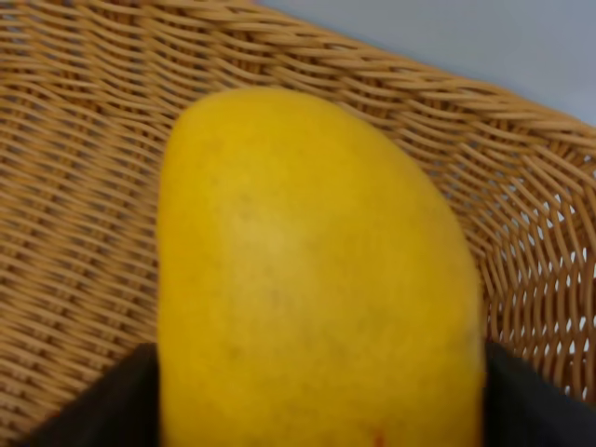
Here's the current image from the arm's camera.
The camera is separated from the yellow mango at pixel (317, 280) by 8.9 cm.
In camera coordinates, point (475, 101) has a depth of 19.3 cm.
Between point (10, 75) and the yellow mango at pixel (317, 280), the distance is 20.0 cm.
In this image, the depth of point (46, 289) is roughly 21.3 cm.
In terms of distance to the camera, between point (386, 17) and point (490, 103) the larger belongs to point (386, 17).
